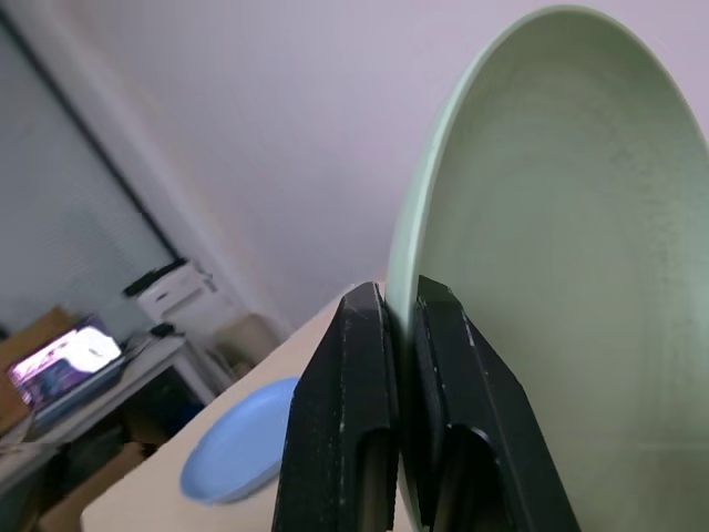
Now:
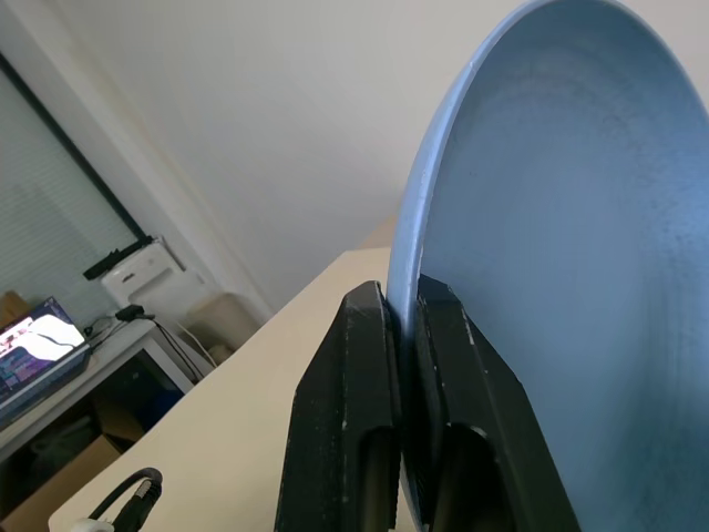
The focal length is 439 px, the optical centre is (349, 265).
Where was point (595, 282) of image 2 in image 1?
hidden
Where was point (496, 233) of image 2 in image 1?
hidden
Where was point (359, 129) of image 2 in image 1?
[372, 170]
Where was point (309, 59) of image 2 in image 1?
[327, 107]
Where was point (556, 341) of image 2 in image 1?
hidden
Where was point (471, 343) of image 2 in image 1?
on the gripper
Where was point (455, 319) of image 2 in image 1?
on the gripper
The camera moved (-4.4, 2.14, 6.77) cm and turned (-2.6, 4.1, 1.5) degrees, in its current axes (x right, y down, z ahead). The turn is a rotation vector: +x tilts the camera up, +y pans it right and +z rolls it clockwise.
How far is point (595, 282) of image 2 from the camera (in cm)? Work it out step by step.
Match in image 1: hidden, so can't triangulate
Depth ≈ 16.2 cm
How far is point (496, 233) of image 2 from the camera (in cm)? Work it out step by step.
Match in image 1: hidden, so can't triangulate
Depth ≈ 12.9 cm
